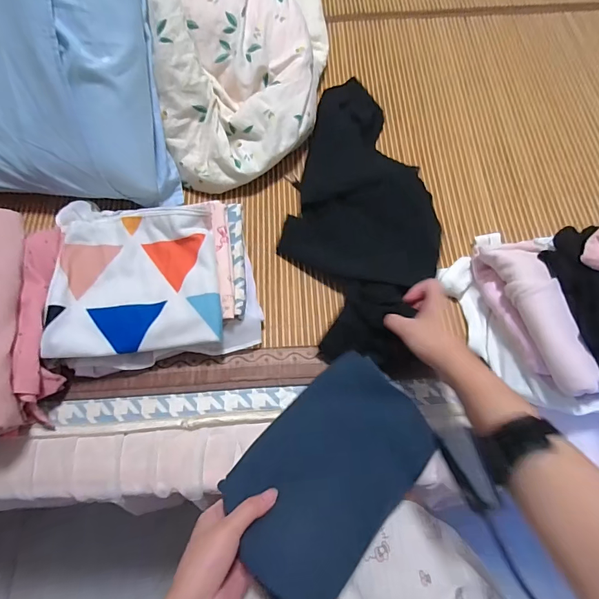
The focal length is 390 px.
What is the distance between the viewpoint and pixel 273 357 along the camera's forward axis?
0.524 metres

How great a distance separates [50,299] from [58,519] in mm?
684

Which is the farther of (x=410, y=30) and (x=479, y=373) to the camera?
(x=410, y=30)

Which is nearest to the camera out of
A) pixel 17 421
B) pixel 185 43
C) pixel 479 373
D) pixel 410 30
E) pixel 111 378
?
pixel 479 373

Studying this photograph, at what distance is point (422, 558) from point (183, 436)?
0.997 ft

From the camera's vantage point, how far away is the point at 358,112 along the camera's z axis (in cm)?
68.7

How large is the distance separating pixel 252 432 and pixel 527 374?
347mm

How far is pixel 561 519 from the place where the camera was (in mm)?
298

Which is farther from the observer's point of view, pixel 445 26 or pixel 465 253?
pixel 445 26

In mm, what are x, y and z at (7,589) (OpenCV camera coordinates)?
(-633, 628, 843)

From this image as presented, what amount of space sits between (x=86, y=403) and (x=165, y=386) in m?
0.103

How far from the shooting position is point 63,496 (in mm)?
476

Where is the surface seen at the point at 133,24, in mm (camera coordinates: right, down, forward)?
(-221, -367, 520)

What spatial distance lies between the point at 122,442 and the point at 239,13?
2.107ft

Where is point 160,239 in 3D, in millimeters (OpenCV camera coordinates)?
(-190, -83, 532)

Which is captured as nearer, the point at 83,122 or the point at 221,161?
the point at 83,122

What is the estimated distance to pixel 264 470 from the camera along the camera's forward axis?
0.419 m

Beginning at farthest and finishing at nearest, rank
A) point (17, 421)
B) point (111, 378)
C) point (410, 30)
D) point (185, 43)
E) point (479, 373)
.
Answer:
1. point (410, 30)
2. point (185, 43)
3. point (111, 378)
4. point (17, 421)
5. point (479, 373)

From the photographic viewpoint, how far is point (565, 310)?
1.496 ft

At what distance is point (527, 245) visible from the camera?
54.0 centimetres

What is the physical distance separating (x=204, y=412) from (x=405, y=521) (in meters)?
0.270

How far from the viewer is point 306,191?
63.4 centimetres

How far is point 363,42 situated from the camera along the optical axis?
0.788 metres
